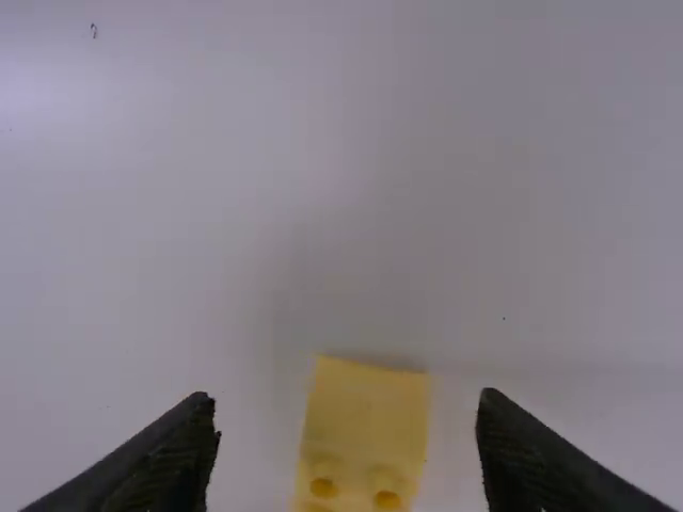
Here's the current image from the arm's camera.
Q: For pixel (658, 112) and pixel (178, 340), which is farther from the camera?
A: Pixel (178, 340).
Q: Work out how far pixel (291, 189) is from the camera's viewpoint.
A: Roughly 4.2 inches.
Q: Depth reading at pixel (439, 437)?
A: Roughly 4.8 inches.
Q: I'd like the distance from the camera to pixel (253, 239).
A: Roughly 4.4 inches.
